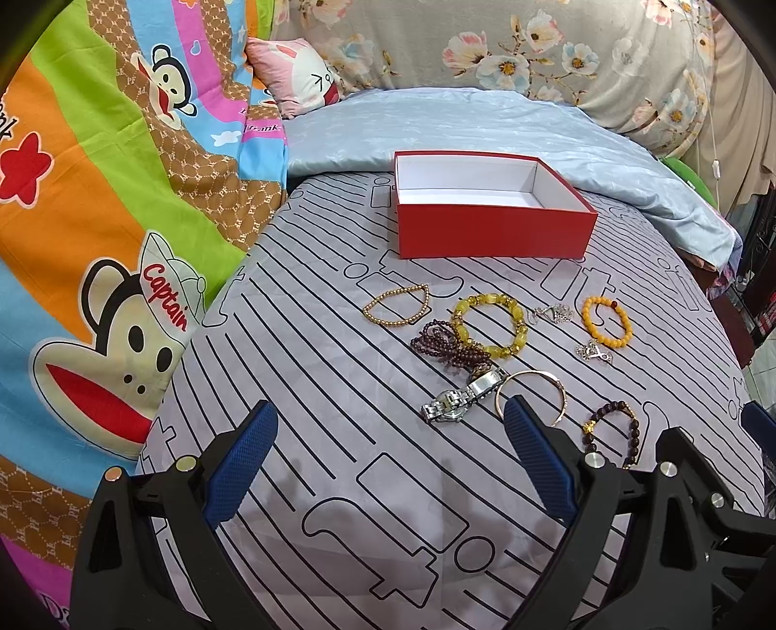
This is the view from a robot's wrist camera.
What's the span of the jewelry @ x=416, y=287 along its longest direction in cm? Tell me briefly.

About 6.1 centimeters, I think.

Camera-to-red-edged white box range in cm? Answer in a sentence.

The red-edged white box sits about 27.8 centimeters away.

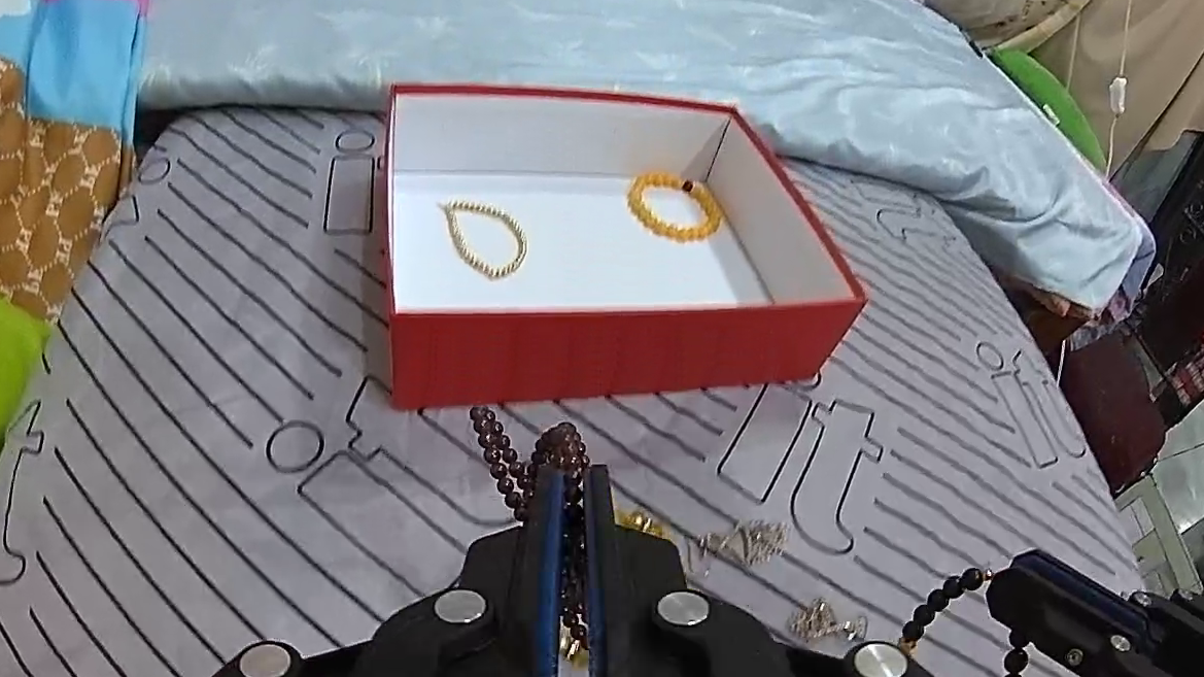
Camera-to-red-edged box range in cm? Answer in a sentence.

The red-edged box sits about 28.4 centimeters away.

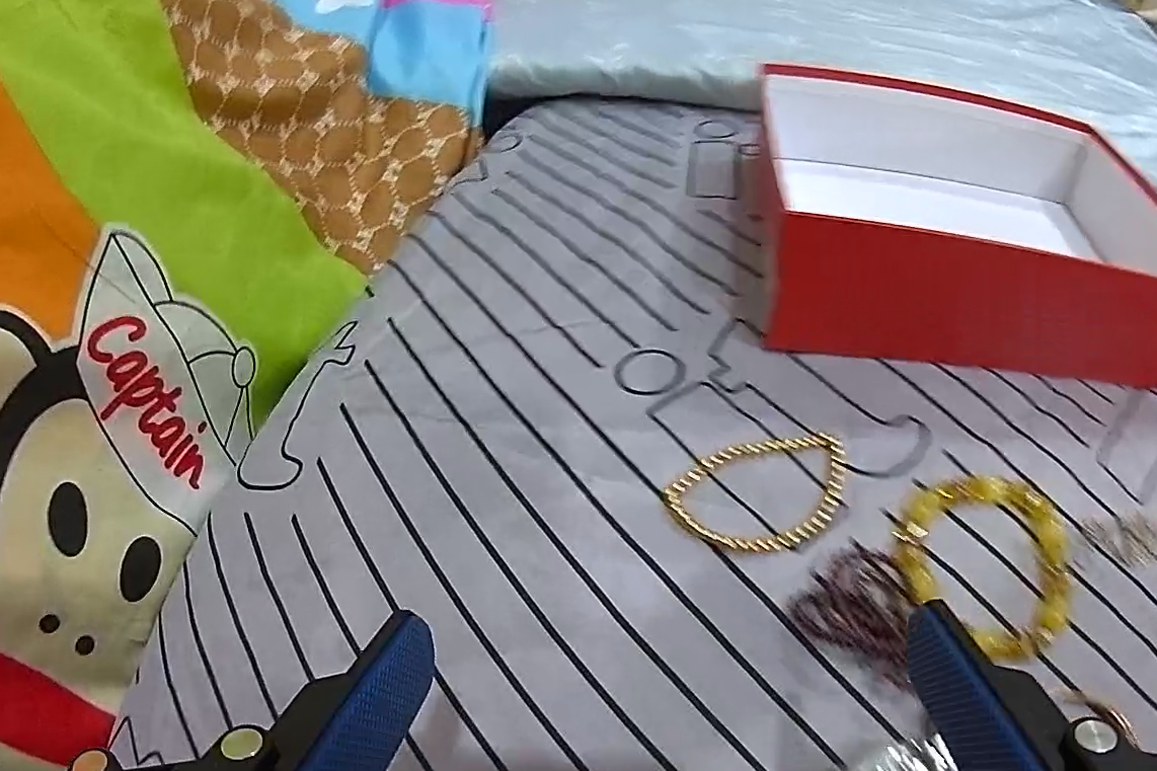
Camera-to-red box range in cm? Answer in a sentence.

The red box sits about 20.7 centimeters away.

